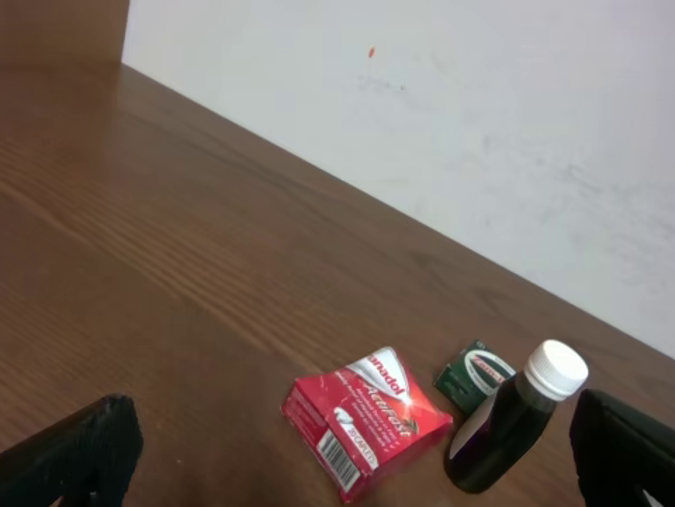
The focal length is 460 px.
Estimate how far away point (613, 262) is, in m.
0.562
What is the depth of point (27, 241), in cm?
33.2
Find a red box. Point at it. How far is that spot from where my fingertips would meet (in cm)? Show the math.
Where the fingertips would meet: pixel (340, 417), depth ≈ 9.5 cm
Red box: pixel (359, 409), depth ≈ 27.2 cm
Forward = object depth − fingertip depth = 27.2 − 9.5 = 17.7 cm
Right of the fingertips ≈ 0.9 cm
Down from the fingertips ≈ 5.8 cm
Distance = √(forward² + right² + down²) = √(17.7² + 0.9² + 5.8²) = 18.6 cm
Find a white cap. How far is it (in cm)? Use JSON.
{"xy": [556, 371], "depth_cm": 25.6}
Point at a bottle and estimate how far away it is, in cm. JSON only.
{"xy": [502, 428], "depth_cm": 27.4}
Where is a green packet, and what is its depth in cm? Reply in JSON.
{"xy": [477, 372], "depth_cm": 36.3}
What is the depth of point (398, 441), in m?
0.265
